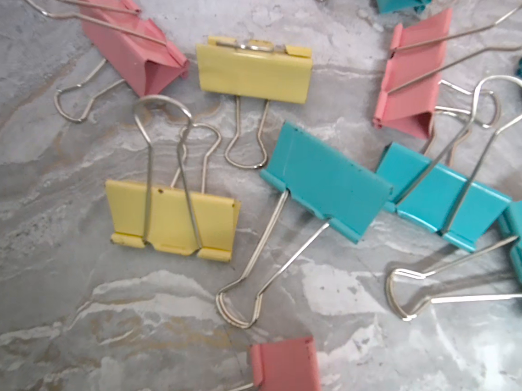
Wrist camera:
If a box is put right beside the pink clip at <148, 63> on its left-hand side in the picture, is it horizontally closer to the blue binder clip at <334, 187> than the pink clip at <148, 63> is?
A) yes
B) no
B) no
Would a coin placed midway between the yellow clip at <252, 68> and the pink clip at <148, 63> be on the left of the pink clip at <148, 63> in the photo?
A) no
B) yes
A) no
